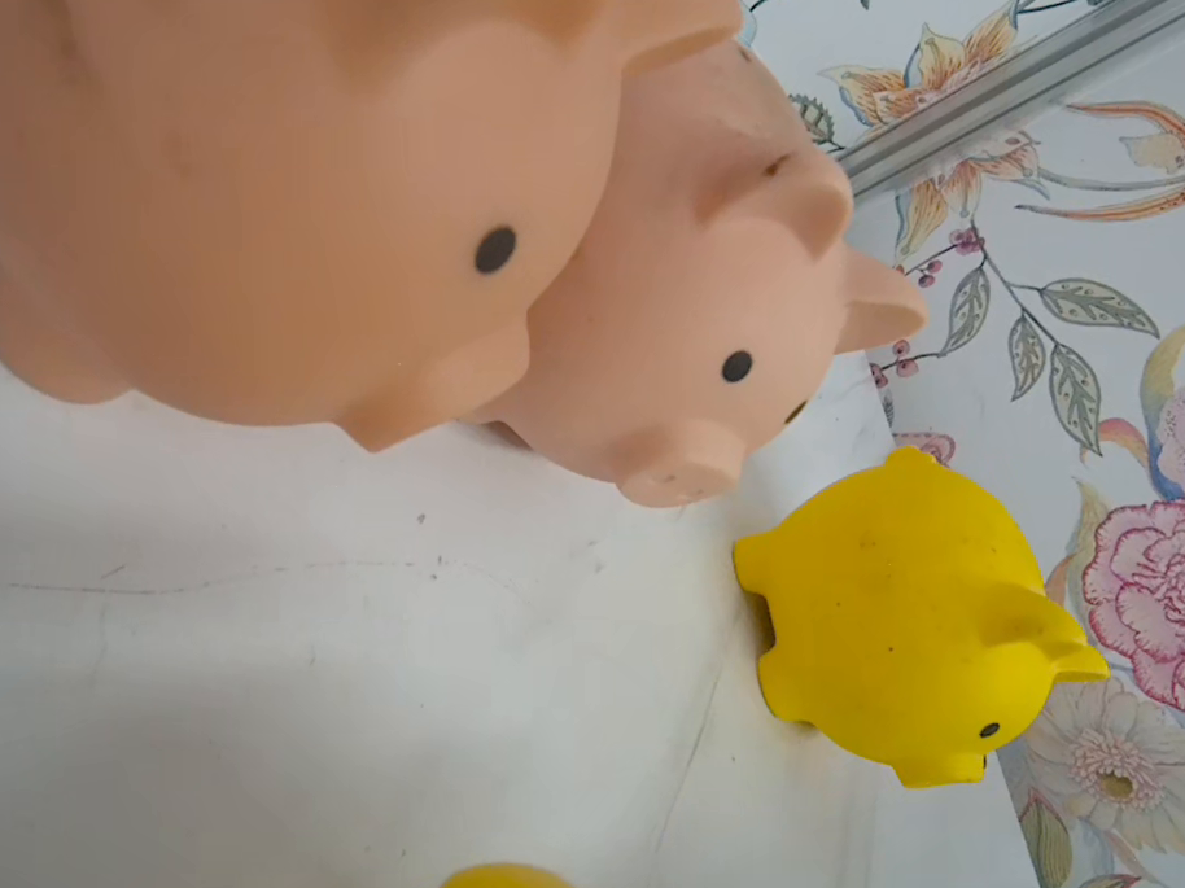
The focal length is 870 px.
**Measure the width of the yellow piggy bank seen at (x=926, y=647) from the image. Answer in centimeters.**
10.8 centimeters

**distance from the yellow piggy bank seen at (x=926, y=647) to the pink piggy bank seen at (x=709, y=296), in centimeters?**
17.7 centimeters

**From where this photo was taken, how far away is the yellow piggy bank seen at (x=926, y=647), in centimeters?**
30.3 centimeters

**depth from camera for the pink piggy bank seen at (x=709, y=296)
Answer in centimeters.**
18.7 centimeters

